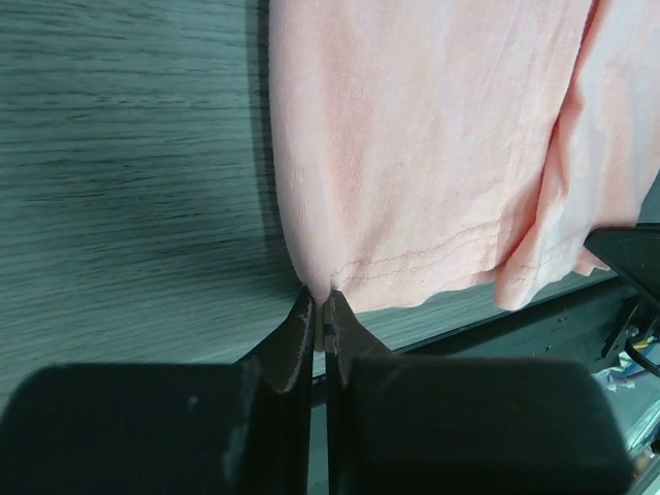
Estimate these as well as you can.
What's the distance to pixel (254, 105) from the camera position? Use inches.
4.2 inches

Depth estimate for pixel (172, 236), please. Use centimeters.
11.4 centimeters

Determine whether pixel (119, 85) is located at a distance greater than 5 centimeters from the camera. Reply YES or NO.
YES

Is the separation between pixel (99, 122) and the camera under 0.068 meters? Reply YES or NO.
NO

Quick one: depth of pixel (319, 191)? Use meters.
0.126 meters

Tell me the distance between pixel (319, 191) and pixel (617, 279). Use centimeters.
28.2 centimeters

